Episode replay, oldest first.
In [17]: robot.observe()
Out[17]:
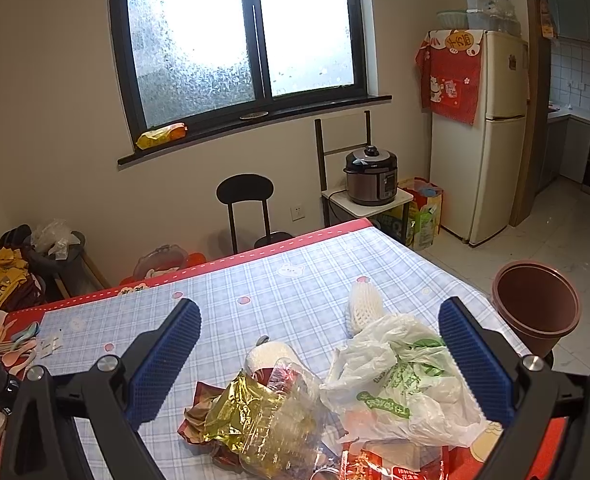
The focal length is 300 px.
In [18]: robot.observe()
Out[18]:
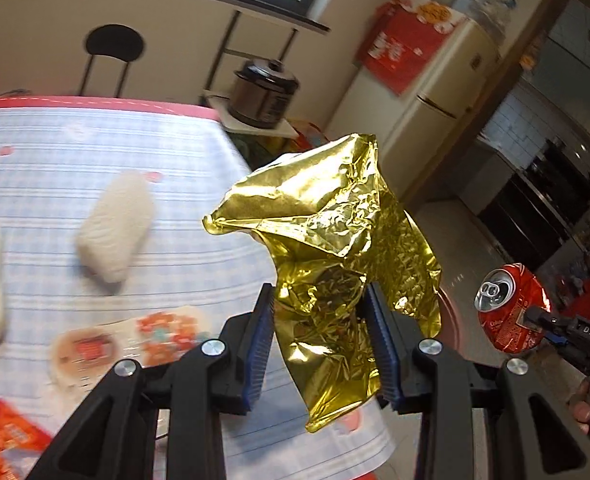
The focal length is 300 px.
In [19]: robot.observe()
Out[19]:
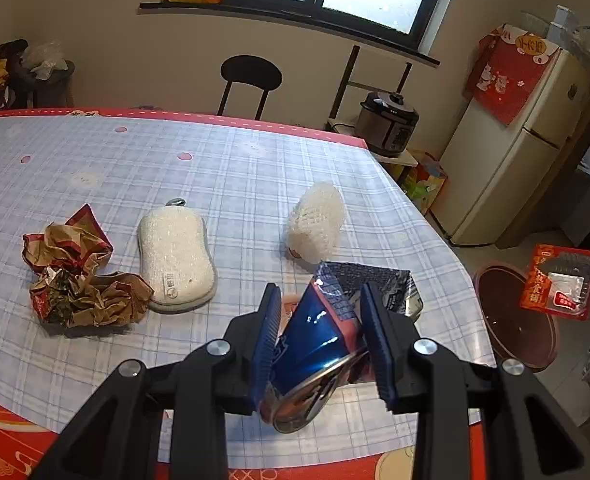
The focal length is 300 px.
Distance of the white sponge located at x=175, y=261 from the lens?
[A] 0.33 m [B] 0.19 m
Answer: [A]
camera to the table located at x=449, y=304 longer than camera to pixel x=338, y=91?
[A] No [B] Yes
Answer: [A]
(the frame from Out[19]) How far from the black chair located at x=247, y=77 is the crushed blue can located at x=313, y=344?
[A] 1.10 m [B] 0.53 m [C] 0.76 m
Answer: [A]
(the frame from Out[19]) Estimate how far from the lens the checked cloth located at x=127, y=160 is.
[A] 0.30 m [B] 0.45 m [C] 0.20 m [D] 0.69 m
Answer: [B]
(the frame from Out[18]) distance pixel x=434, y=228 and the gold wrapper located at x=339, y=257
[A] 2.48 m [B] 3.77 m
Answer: [A]
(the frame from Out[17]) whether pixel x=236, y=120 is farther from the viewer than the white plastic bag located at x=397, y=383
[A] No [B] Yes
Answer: [B]
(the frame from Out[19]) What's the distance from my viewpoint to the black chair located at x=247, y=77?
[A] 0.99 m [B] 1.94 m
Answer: [A]
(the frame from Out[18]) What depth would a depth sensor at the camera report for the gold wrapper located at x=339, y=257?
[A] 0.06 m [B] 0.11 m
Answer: [B]
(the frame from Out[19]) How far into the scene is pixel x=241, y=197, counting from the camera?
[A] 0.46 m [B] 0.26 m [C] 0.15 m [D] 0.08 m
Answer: [A]
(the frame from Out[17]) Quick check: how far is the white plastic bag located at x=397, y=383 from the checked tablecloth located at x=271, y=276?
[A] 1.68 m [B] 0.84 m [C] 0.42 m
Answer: [C]
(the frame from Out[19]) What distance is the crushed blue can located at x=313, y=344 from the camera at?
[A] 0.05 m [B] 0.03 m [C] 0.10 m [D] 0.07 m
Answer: [C]
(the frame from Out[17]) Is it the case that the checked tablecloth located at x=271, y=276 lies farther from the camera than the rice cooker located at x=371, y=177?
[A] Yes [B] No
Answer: [B]
